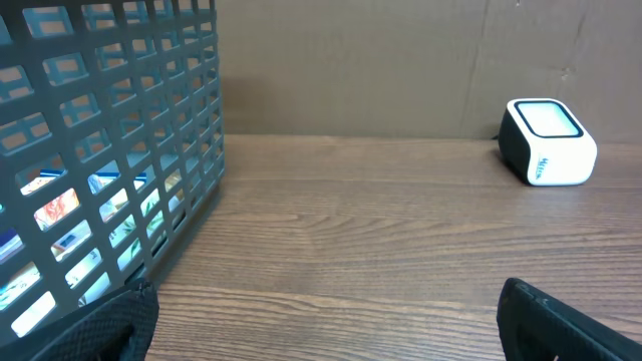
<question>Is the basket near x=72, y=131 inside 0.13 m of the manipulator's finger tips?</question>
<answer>no</answer>
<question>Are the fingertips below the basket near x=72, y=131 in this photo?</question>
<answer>yes</answer>
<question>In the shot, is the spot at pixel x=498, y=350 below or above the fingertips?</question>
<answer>below</answer>
